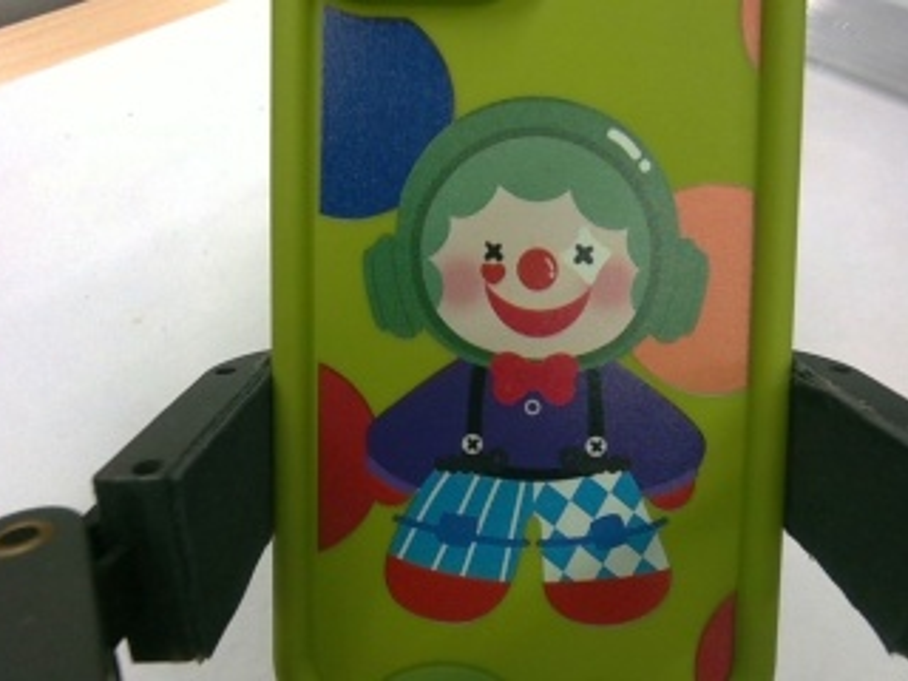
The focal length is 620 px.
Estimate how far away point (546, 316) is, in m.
0.08
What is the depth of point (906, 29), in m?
0.34
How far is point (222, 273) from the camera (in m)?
0.21
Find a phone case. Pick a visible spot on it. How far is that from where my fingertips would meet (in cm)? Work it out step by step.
Where the fingertips would meet: at (523, 381), depth ≈ 11.4 cm
Phone case: at (534, 148), depth ≈ 7.9 cm
Ahead = object depth - fingertip depth = 7.9 - 11.4 = -3.5 cm
Right of the fingertips ≈ -0.1 cm
Down from the fingertips ≈ -3.2 cm
Distance = sqrt(ahead^2 + right^2 + down^2) = sqrt((-3.5)^2 + (-0.1)^2 + (-3.2)^2) = 4.7 cm
